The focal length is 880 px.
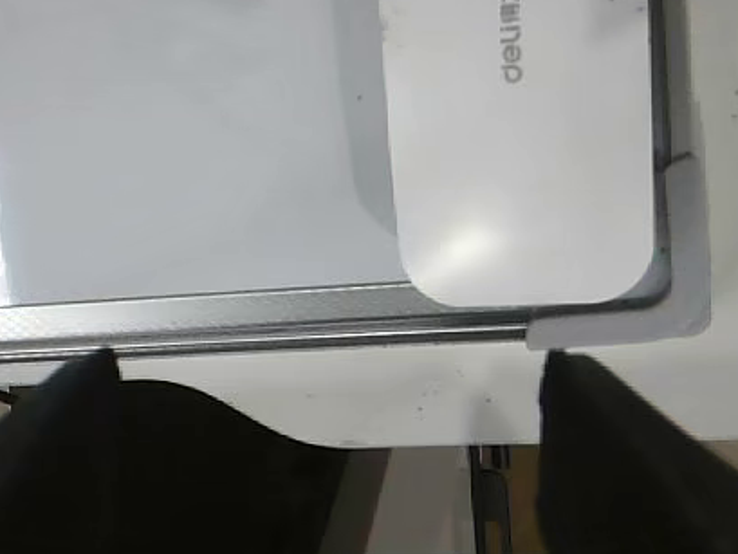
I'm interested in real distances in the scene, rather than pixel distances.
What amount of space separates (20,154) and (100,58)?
3.9cm

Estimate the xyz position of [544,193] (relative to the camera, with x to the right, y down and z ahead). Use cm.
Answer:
(4.1, -2.0, 21.2)

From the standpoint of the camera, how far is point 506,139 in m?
0.21

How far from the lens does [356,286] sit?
10.02 inches

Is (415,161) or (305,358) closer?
(415,161)

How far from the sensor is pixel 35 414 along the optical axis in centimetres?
9.8

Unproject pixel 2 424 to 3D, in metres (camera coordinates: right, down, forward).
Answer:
(-0.040, 0.016, 0.096)

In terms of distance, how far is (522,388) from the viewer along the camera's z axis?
26.4 centimetres

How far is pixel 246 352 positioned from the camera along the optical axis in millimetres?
263

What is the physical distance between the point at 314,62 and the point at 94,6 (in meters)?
0.07

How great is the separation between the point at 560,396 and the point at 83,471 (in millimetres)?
60

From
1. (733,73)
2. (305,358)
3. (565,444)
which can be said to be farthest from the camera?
(305,358)

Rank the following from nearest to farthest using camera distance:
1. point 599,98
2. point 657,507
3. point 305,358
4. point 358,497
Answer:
1. point 657,507
2. point 599,98
3. point 305,358
4. point 358,497

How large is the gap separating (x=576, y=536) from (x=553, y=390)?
18 millimetres

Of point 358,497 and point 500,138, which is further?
point 358,497

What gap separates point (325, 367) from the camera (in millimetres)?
269

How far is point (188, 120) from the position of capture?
0.827 feet

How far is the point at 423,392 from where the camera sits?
26.8cm

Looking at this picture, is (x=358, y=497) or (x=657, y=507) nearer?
(x=657, y=507)

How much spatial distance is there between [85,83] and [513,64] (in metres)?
0.13

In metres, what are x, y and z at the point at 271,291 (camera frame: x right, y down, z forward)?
(-0.029, 0.004, 0.258)

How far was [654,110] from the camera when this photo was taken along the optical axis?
226 millimetres

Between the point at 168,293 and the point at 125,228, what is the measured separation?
0.02m
